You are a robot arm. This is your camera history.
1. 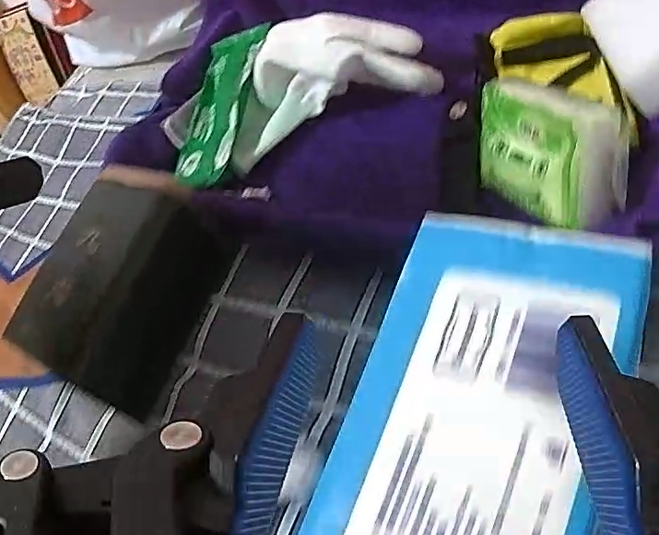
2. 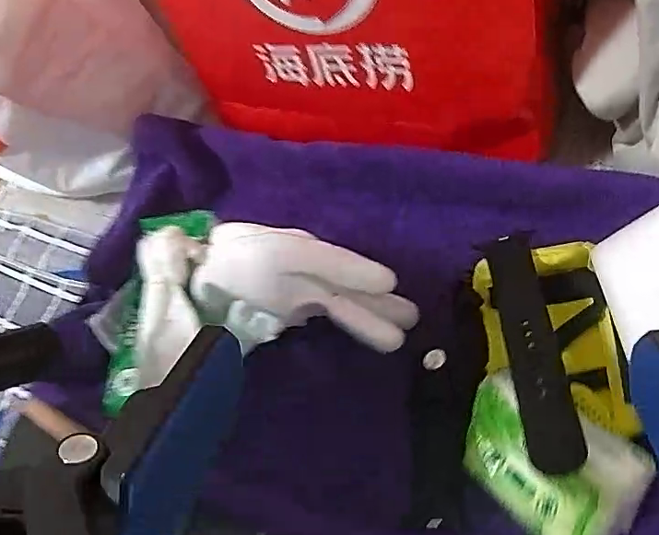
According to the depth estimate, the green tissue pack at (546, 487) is 19 cm from the camera.
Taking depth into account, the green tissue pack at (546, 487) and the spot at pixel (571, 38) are 24 cm apart.
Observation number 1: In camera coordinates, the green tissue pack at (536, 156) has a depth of 22 cm.
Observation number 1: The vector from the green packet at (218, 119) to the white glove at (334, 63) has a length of 9 cm.
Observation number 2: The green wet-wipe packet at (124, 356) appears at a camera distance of 31 cm.
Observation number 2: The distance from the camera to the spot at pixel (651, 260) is 21 cm.
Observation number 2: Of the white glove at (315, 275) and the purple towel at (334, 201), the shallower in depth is the white glove.
